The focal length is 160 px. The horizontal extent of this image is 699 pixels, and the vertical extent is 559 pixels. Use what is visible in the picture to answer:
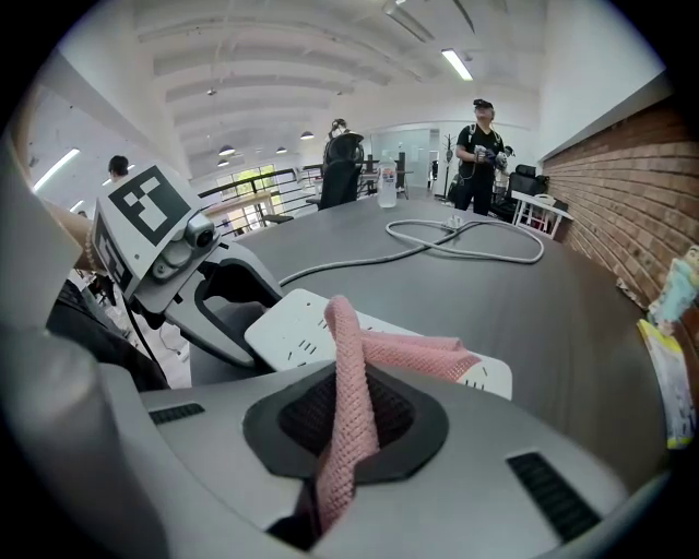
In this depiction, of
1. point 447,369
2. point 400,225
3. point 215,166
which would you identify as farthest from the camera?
point 215,166

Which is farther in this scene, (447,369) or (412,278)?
(412,278)

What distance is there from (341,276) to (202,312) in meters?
0.184

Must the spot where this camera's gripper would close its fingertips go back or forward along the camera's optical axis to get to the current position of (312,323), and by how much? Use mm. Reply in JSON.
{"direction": "forward", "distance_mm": 41}

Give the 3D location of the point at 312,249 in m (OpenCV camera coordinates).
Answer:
(-0.082, -0.060, 0.341)

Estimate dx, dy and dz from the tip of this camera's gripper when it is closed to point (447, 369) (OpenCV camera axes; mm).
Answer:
(78, 15, -4)

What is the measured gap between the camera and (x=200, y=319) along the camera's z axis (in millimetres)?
108

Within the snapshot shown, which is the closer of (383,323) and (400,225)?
(383,323)

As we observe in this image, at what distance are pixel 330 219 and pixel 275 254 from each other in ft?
0.769

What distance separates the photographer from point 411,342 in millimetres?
125

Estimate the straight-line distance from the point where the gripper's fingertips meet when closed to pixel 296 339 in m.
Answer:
0.050

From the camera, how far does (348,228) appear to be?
42.6 cm

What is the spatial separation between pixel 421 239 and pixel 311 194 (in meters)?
3.280

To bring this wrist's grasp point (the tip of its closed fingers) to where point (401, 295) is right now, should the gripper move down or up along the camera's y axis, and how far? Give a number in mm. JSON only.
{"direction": "up", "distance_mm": 30}

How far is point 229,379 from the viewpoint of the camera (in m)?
0.128

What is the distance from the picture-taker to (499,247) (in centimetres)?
29.5

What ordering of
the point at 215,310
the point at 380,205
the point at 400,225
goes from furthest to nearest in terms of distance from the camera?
1. the point at 380,205
2. the point at 400,225
3. the point at 215,310

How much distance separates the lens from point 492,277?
0.714 feet

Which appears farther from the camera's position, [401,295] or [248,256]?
[401,295]

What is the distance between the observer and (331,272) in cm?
26.6

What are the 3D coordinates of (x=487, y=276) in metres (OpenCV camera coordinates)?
(0.219, -0.002, 0.221)

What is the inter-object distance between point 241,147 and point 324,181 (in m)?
5.067

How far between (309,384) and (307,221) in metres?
0.533

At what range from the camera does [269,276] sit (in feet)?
0.616

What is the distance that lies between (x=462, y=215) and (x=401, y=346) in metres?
0.563

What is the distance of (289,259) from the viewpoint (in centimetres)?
31.5

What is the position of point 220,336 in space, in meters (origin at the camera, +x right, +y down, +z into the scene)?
(-0.113, 0.051, 0.115)
